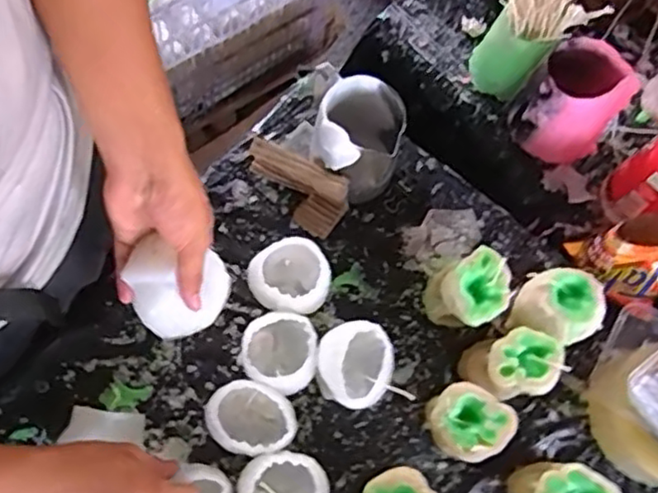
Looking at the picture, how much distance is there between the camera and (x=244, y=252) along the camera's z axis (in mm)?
692

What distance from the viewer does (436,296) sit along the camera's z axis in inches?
27.20

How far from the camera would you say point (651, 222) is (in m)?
0.676

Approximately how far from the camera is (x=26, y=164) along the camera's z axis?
447mm

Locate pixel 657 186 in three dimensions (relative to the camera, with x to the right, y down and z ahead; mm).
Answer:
(315, -57, 656)

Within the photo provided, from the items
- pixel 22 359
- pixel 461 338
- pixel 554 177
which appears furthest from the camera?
pixel 554 177

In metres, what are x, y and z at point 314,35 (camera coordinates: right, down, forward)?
(-0.026, -0.350, 1.113)

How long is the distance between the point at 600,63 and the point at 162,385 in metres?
0.543

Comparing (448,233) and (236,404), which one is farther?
(448,233)

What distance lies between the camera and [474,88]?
2.563ft

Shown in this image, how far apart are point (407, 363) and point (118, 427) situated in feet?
0.951

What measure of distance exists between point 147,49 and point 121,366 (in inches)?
12.93

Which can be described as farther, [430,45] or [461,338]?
[430,45]

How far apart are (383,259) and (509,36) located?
0.869 feet

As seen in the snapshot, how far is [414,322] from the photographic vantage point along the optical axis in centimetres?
68.6

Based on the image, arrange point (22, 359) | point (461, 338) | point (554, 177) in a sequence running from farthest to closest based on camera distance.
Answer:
point (554, 177) → point (461, 338) → point (22, 359)

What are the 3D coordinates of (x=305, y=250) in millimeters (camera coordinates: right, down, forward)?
(-24, 5, 637)

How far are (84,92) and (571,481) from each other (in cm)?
50.5

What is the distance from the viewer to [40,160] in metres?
0.459

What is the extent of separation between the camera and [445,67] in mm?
791

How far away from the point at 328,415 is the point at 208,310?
0.172 meters

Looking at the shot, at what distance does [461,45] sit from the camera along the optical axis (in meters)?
0.800

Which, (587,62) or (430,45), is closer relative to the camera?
(587,62)
